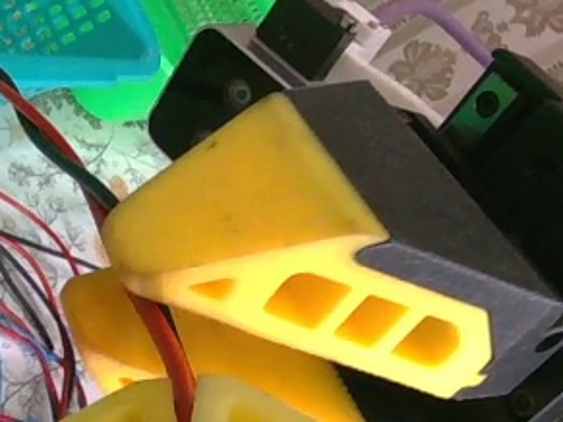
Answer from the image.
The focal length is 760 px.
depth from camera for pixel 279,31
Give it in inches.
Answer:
8 inches
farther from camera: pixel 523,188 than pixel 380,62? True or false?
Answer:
false
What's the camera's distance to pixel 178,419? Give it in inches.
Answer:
3 inches
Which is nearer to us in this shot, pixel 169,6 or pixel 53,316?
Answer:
pixel 53,316
